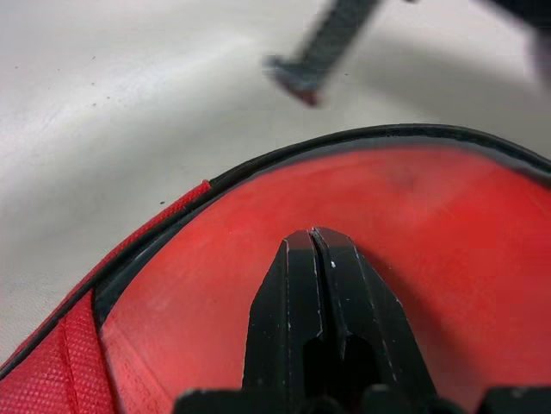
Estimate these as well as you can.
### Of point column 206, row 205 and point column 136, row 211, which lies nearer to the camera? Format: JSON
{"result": "point column 206, row 205"}

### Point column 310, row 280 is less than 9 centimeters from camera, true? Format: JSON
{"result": true}

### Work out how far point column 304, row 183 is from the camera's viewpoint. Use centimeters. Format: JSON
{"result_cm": 12.2}

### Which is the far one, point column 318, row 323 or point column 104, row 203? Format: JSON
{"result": "point column 104, row 203"}

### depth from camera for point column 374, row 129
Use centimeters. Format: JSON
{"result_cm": 13.3}

